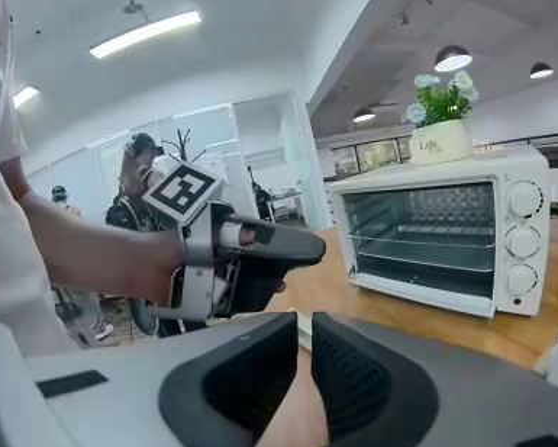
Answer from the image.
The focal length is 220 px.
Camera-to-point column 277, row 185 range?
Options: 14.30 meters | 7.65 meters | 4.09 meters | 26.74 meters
4.09 meters
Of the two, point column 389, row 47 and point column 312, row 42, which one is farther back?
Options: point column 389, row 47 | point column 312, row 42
point column 389, row 47
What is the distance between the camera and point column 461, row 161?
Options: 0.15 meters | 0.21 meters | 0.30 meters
0.30 meters
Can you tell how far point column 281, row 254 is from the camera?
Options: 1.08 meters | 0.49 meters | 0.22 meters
0.22 meters
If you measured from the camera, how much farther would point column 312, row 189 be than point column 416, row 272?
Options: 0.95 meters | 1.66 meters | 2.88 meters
2.88 meters
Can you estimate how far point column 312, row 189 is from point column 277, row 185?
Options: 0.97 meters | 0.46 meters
0.97 meters
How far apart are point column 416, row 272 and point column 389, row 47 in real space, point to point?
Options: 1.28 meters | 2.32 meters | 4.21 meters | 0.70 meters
4.21 meters
